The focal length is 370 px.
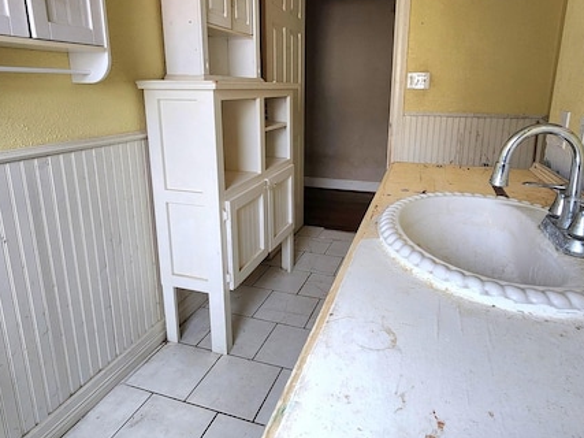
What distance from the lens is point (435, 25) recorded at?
240 cm

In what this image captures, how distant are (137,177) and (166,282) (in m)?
0.50

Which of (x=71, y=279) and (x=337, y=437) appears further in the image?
(x=71, y=279)

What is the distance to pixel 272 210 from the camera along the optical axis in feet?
6.81

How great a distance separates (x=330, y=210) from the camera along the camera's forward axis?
142 inches

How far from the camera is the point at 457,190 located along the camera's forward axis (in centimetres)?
106

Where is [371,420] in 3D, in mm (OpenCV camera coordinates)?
(78, 191, 379)

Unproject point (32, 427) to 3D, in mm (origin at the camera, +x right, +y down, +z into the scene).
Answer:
(-806, 639, 1286)

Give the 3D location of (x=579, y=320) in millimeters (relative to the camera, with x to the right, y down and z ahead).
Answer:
(385, 133, 498)

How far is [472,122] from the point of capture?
251 cm

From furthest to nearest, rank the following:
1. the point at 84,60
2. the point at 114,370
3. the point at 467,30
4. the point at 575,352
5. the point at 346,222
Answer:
1. the point at 346,222
2. the point at 467,30
3. the point at 114,370
4. the point at 84,60
5. the point at 575,352

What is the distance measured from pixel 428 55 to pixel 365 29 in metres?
1.52

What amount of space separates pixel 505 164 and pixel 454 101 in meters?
2.08

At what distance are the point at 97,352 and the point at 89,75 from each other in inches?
39.3

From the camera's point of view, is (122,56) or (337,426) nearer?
(337,426)

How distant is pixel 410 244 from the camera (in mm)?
674

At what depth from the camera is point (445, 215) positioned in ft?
3.17

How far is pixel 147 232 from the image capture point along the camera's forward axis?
1.64 meters

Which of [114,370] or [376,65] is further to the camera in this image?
[376,65]

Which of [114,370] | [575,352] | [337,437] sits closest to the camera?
[337,437]

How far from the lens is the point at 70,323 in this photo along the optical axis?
1355 millimetres

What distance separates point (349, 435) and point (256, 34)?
1898 millimetres

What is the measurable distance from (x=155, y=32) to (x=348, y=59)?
2.79 metres
